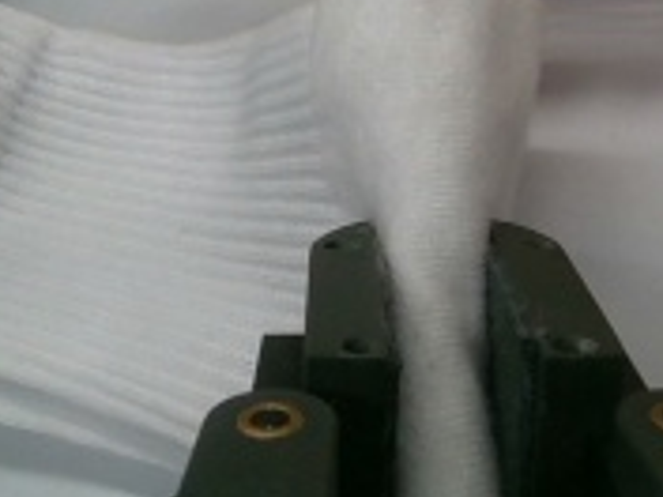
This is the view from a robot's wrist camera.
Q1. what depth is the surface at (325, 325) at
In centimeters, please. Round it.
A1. 8

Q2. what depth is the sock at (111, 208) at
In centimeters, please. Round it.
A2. 16

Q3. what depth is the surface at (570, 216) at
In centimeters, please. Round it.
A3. 14

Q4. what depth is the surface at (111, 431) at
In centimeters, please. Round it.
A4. 13

